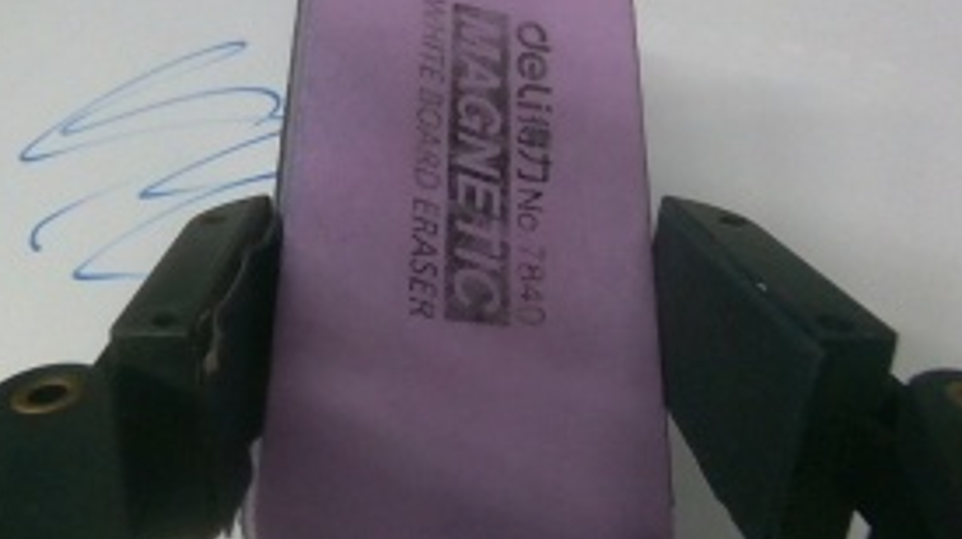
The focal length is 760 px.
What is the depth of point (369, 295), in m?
0.088
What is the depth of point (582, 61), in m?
0.103
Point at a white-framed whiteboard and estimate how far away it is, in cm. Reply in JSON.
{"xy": [26, 106], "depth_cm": 26.8}
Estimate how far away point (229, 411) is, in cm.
7.6
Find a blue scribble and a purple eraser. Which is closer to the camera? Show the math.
Blue scribble: at (169, 106), depth ≈ 24.7 cm
Purple eraser: at (463, 488), depth ≈ 8.3 cm
Compare the depths: 8.3 < 24.7
Closer to the camera: purple eraser
